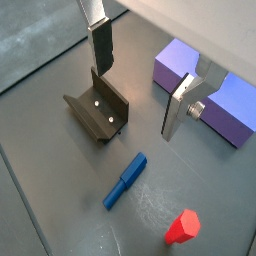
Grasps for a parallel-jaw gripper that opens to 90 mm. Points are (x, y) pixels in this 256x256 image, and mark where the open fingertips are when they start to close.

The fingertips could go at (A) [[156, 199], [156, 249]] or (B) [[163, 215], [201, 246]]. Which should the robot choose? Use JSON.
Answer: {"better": "B", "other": "misses"}

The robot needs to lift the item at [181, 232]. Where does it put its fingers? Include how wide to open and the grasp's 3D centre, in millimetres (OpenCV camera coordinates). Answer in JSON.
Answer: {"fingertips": [[172, 206], [192, 252]], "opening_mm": 45, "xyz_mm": [73, 97, 199]}

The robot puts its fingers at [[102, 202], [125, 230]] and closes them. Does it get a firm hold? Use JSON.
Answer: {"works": false, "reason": "off_balance"}

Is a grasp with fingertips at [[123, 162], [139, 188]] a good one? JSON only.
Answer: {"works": true}

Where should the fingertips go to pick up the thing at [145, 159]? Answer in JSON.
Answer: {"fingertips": [[117, 172], [134, 193]]}

